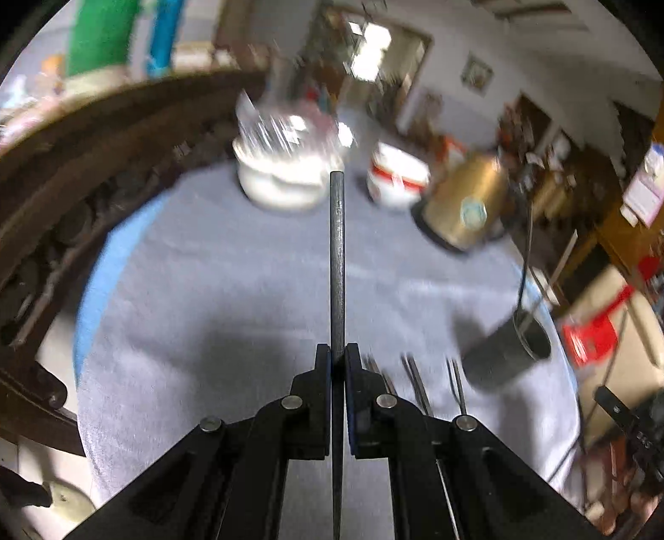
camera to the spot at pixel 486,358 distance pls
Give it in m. Approx. 0.257 m
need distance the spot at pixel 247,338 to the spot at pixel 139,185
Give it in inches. Approx. 12.6 in
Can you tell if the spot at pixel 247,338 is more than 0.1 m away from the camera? Yes
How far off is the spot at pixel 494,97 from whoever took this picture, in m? Approx. 3.140 m
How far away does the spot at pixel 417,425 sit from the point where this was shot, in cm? Approx. 6.3 cm
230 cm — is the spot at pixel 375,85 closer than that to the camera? No
